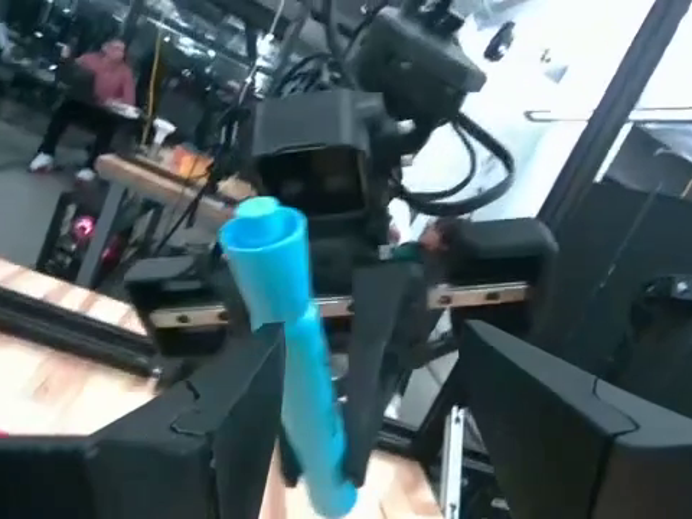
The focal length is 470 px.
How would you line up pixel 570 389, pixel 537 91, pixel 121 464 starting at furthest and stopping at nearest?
pixel 537 91, pixel 570 389, pixel 121 464

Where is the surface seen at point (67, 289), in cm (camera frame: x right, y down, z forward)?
(-43.9, 4.7, 71.9)

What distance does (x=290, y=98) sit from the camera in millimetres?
190

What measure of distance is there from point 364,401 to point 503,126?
4201 millimetres

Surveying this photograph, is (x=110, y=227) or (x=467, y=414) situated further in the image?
(x=110, y=227)

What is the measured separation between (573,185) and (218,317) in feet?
1.845

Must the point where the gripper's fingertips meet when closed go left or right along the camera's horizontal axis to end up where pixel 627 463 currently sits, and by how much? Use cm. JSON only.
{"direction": "right", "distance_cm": 2.7}

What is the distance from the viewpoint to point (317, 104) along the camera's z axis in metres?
0.187

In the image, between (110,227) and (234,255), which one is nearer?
(234,255)

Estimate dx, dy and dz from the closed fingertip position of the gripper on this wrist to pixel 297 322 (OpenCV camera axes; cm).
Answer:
(-1.9, -0.5, 0.4)

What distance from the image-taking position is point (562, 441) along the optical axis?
69 millimetres

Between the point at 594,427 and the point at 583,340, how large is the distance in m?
2.868

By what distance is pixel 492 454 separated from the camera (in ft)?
0.302

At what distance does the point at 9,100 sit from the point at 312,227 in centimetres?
512.2

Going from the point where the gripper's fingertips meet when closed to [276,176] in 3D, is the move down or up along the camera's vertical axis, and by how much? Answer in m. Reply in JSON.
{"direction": "up", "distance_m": 0.053}

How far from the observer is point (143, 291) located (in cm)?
20.7

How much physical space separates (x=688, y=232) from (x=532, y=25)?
7.851 ft

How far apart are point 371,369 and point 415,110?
0.463ft

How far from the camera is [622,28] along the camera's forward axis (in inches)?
129.45

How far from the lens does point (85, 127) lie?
3.624 m

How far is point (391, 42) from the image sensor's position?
8.80 inches

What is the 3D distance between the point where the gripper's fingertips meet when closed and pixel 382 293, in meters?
0.073

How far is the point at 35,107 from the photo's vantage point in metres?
4.150

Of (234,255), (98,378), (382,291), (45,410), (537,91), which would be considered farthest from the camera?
(537,91)

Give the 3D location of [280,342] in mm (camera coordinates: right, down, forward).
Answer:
(-13, 17, 95)

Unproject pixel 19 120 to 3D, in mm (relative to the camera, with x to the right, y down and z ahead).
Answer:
(-2949, -1256, 4117)

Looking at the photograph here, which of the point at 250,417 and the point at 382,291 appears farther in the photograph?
the point at 382,291
